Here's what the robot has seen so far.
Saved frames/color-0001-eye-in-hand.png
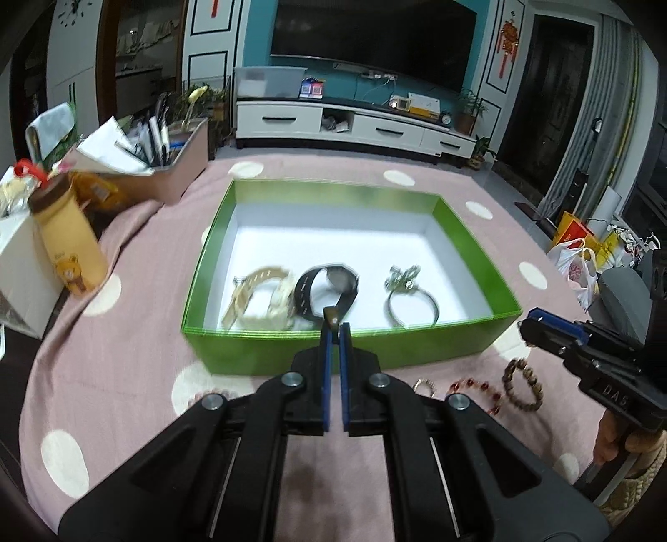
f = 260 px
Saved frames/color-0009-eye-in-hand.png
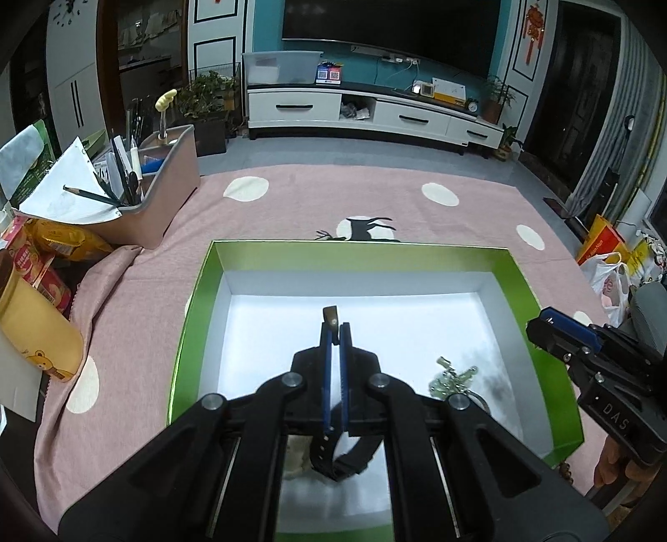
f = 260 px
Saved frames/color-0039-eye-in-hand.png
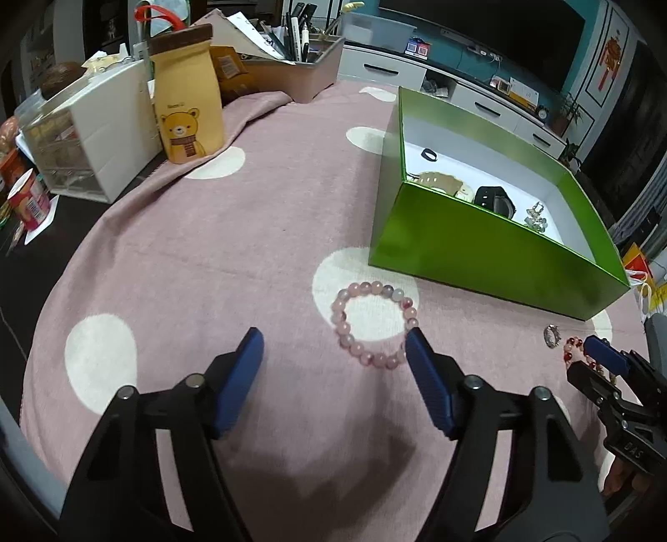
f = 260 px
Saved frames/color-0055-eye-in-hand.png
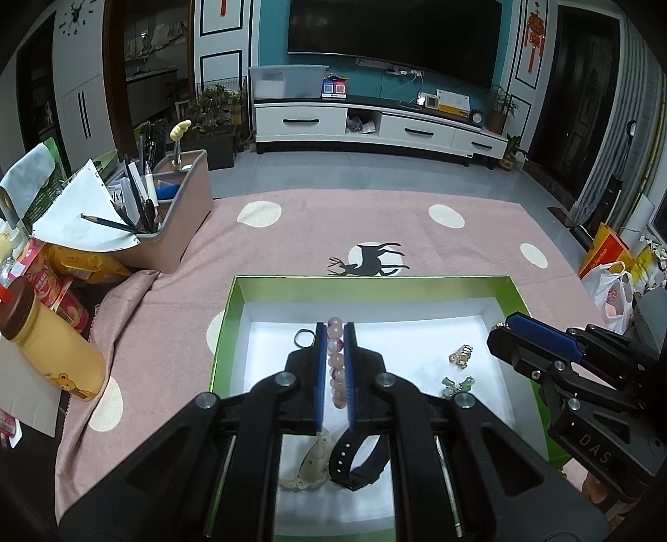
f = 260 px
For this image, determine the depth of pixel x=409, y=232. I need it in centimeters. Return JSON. {"value_cm": 38.2}
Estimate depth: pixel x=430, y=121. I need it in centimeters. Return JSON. {"value_cm": 151.6}
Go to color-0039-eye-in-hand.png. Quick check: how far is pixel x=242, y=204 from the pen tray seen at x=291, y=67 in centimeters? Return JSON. {"value_cm": 23.9}
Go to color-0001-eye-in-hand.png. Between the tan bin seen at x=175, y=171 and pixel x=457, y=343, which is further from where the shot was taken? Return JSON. {"value": "tan bin seen at x=175, y=171"}
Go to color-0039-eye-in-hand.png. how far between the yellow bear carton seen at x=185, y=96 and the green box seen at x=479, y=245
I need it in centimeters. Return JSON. {"value_cm": 25.8}
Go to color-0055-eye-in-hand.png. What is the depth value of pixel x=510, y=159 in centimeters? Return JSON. {"value_cm": 187.8}
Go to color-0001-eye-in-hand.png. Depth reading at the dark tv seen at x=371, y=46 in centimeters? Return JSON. {"value_cm": 141.3}
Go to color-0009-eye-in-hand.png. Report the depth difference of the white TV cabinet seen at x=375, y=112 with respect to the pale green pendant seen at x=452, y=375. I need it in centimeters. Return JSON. {"value_cm": 129.7}
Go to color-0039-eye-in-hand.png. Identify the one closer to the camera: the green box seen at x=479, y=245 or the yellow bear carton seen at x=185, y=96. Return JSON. {"value": "green box"}
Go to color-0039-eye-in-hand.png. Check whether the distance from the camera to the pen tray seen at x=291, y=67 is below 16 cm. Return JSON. {"value": false}
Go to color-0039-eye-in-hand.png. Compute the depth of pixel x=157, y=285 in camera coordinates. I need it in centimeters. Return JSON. {"value_cm": 14.1}
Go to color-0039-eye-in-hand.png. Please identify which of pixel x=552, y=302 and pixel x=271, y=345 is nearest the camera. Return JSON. {"value": "pixel x=271, y=345"}
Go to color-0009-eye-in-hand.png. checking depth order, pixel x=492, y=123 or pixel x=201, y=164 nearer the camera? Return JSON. {"value": "pixel x=201, y=164"}
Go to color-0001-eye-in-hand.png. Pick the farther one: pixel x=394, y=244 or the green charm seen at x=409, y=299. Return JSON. {"value": "pixel x=394, y=244"}
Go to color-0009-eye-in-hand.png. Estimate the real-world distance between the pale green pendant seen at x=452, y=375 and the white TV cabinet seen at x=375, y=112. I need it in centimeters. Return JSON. {"value_cm": 171.5}
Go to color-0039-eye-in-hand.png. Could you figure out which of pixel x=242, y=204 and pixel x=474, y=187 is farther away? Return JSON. {"value": "pixel x=474, y=187"}
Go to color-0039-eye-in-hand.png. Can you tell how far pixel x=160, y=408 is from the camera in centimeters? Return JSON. {"value_cm": 6.0}
